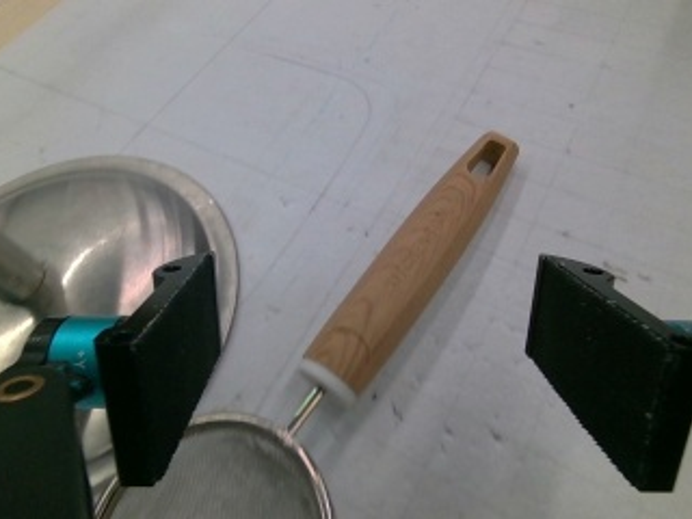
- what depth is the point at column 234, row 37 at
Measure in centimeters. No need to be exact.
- ~25 centimeters.
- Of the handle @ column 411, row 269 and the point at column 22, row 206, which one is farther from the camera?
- The point at column 22, row 206.
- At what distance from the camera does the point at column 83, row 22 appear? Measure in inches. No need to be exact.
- ~11 inches.
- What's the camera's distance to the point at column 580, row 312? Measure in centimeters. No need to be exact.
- ~9 centimeters.
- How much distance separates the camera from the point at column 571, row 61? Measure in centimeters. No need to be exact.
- ~23 centimeters.
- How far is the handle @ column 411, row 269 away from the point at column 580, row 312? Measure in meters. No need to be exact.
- ~0.07 meters.
